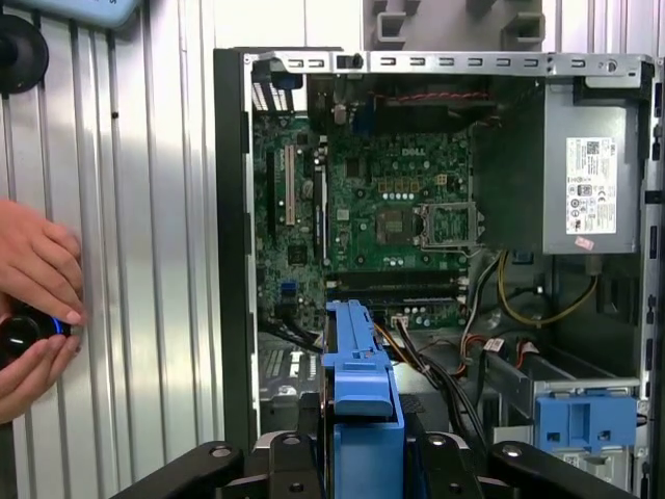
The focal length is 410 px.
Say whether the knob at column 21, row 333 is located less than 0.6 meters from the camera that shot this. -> Yes.
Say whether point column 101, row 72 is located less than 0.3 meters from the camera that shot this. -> No.
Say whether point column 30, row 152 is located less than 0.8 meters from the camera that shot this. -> Yes.
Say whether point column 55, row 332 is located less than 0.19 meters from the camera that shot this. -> No.
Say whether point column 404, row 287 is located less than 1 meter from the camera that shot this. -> Yes.
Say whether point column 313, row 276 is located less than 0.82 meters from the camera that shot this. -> Yes.
